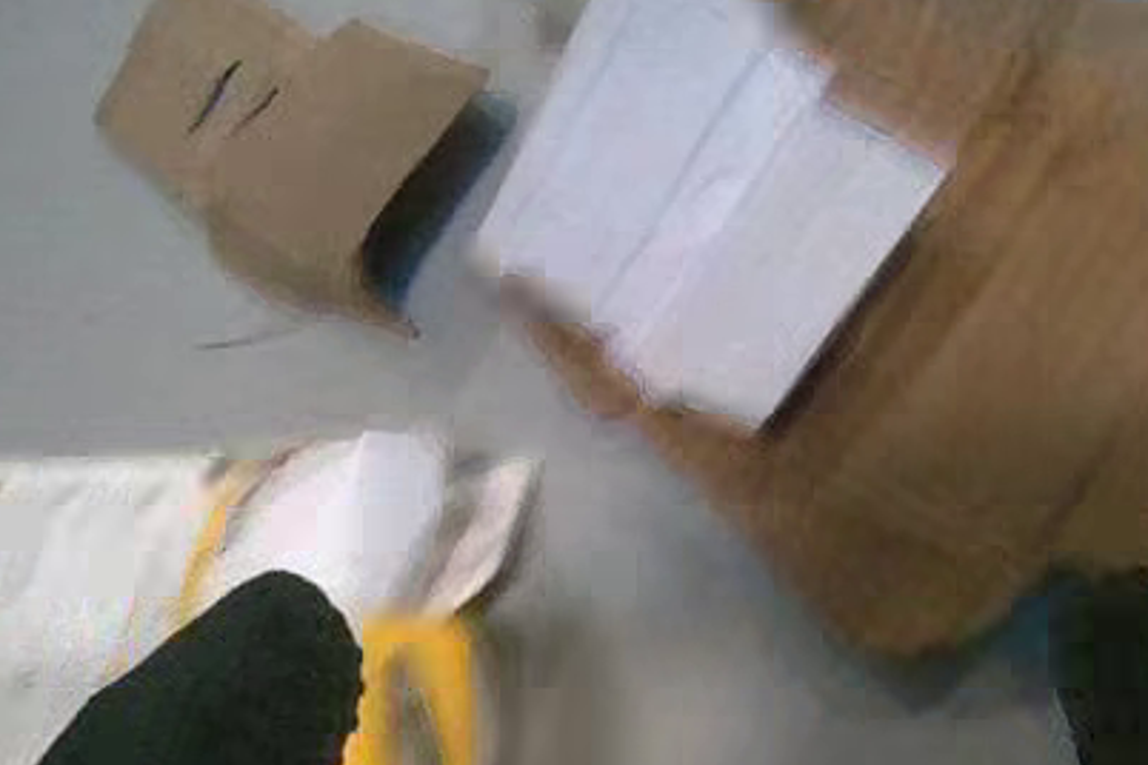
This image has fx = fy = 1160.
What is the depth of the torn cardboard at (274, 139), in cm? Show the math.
True size ≈ 5.3 cm
Edge pixels: (230, 266), (312, 35)
Apparent size = sqrt((312 - 230)^2 + (266 - 35)^2) = 245 px
Distance from the camera = focal length * true size / apparent size = 1160 * 5.3 / 245 = 25.1 cm
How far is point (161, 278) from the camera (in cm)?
27.1
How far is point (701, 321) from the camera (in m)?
0.162
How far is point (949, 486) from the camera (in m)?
0.143
